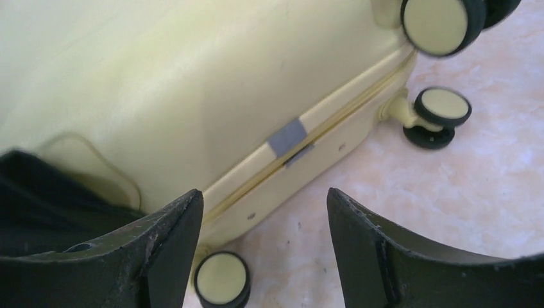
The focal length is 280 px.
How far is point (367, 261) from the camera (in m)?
0.092
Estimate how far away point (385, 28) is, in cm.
20.5
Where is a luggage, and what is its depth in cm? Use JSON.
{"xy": [172, 96], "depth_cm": 16.5}
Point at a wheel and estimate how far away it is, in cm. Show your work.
Pixel: (221, 273)
Opposite edges: (194, 279), (249, 279)
Span in the image = 249 - 194 = 55 px
Real span ~ 5.5 cm
Distance = focal length * real span / span in the image = 280 * 5.5 / 55 = 28.0 cm
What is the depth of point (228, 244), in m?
0.332
